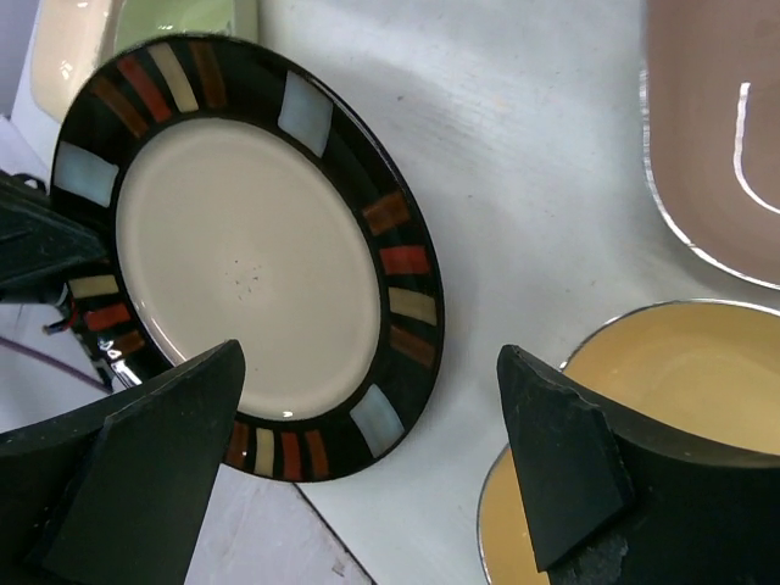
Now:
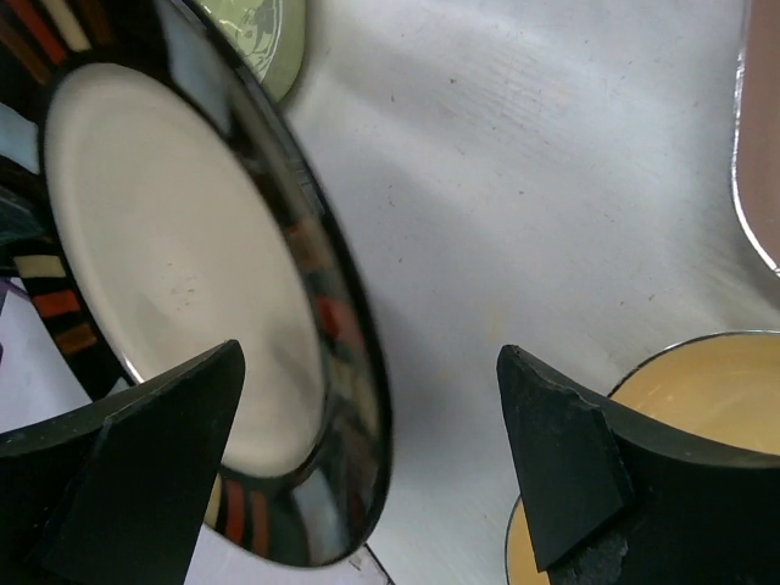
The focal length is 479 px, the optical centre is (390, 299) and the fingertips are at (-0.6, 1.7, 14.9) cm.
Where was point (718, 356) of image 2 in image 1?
[651, 328]
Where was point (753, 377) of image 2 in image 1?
[683, 344]
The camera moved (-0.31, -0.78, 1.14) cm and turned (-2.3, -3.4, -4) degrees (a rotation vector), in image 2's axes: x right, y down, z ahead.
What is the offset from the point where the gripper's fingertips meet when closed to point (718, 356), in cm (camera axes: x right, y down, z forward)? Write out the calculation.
Match in image 1: (651, 328)
Lens distortion: small
With the camera's turn undone = (651, 328) rotated by (2.3, 3.4, 4) degrees = (686, 329)
Disparity in x = 686 - 718 = -32 px
Pixels from centre = 686 - 390 = 296 px
Depth = (focal length × move right - pixels from centre × move ahead) / disparity = (479 × (-0.31) - 296 × 1.14) / (-32) = (-148.49 - 337.44) / (-32) = -485.93 / (-32) = 15.2 cm
Right of the camera ≈ 10.6 cm
Down from the camera ≈ 1.8 cm
From the fingertips = (right, down, depth) - fingertips = (10.6, 1.8, 15.2) - (-0.6, 1.7, 14.9) = (11.2, 0.1, 0.3) cm
Between the fingers? no
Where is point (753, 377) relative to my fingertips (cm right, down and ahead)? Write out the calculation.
Match in image 1: (683, 344)
Lens distortion: small
With the camera's turn undone = (683, 344) rotated by (2.3, 3.4, 4) degrees = (719, 348)
Disparity in x = 719 - 753 = -34 px
Pixels from centre = 719 - 390 = 329 px
Depth = (focal length × move right - pixels from centre × move ahead) / disparity = (479 × (-0.31) - 329 × 1.14) / (-34) = (-148.49 - 375.06) / (-34) = -523.55 / (-34) = 15.4 cm
Right of the camera ≈ 11.9 cm
Down from the camera ≈ 2.5 cm
From the fingertips = (right, down, depth) - fingertips = (11.9, 2.5, 15.4) - (-0.6, 1.7, 14.9) = (12.5, 0.8, 0.5) cm
Between the fingers? no
